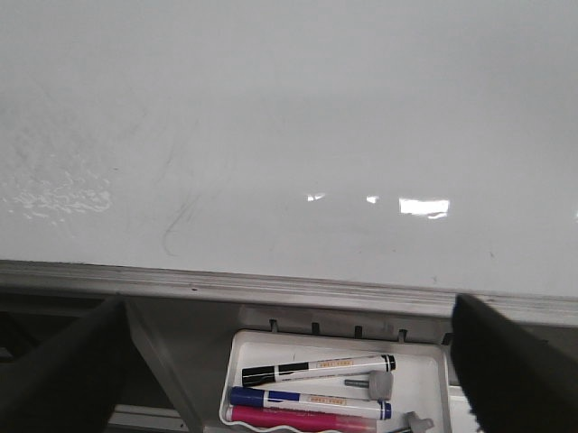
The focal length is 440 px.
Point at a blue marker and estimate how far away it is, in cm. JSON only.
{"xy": [254, 397], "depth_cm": 39.4}
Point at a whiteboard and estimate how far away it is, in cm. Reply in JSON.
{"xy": [372, 142], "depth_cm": 27.9}
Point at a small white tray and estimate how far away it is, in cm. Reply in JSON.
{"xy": [420, 373], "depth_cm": 40.3}
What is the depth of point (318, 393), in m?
0.399
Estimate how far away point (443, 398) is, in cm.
38.3
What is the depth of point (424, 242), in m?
0.281
